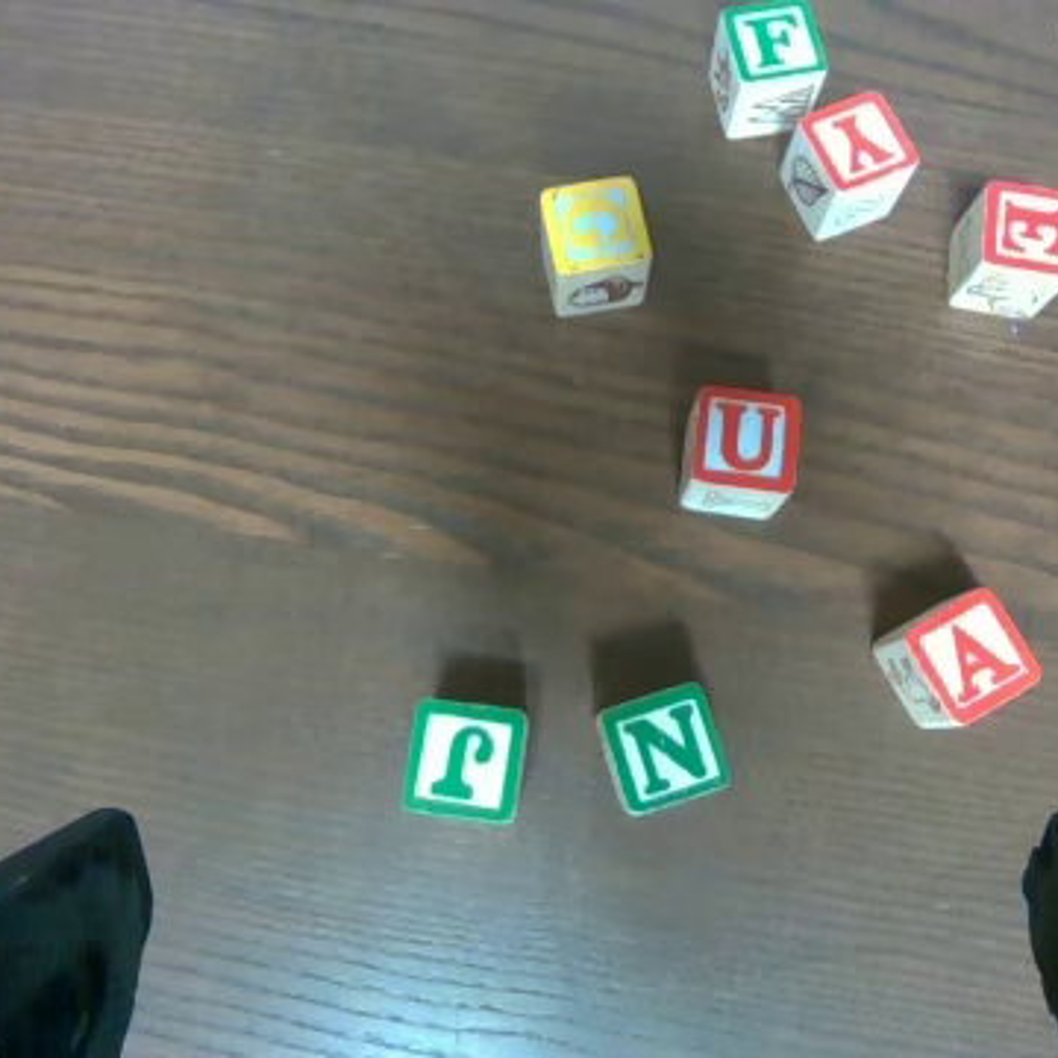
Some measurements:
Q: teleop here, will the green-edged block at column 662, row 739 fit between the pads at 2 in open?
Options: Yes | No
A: Yes
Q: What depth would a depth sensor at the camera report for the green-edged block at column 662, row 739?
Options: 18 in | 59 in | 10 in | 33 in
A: 10 in
